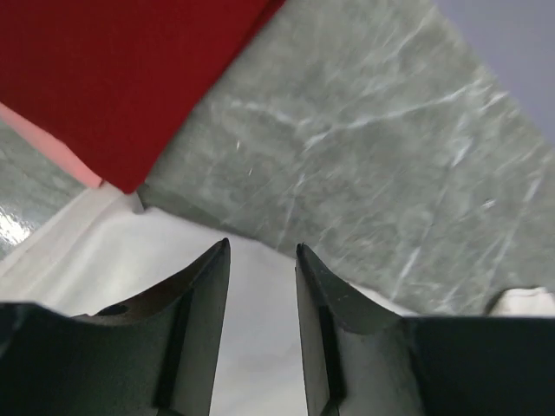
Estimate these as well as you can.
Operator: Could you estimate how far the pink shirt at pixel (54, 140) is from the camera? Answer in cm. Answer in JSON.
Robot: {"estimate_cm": 19.5}
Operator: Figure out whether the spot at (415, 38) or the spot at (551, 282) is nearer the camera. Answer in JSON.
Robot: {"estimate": "spot at (415, 38)"}
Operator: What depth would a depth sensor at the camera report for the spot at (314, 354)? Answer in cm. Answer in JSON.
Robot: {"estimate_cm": 7.8}
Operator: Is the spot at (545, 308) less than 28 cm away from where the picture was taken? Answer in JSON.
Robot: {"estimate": false}
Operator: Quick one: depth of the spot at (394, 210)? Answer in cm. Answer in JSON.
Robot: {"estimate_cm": 29.3}
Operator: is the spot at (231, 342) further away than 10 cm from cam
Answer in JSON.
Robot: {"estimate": true}
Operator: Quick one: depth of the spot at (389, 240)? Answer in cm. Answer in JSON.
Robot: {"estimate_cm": 29.6}
